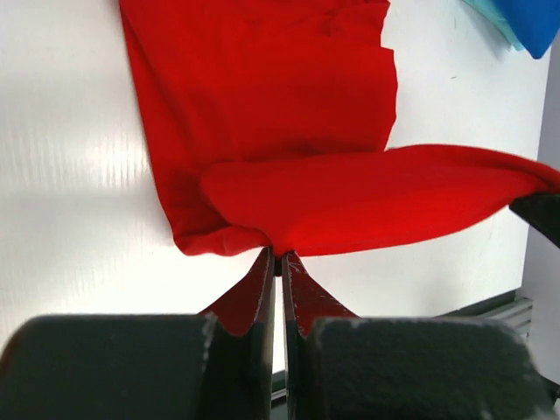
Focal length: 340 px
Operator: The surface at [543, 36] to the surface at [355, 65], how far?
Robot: Approximately 31.4 cm.
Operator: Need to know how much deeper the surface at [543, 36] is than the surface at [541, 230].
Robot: Around 22.2 cm deeper.
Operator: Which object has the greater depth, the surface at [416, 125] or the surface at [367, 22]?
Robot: Probably the surface at [416, 125].
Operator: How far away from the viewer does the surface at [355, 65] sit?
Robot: 34.9 cm.
